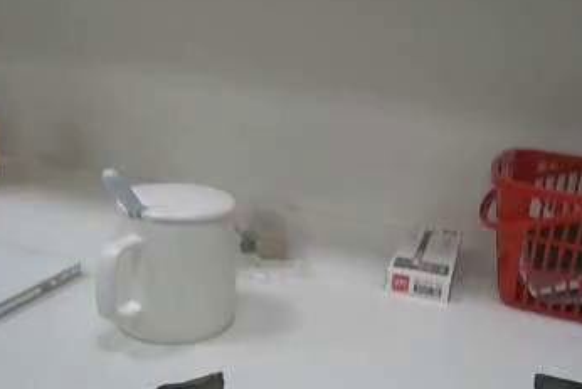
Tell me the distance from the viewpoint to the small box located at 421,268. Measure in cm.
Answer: Estimated at 59.0 cm.
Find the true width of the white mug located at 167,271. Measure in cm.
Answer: Best guess: 9.9 cm.
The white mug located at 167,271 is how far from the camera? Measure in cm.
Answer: About 44.7 cm from the camera.
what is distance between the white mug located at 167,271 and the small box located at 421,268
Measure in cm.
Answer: Best guess: 23.6 cm.
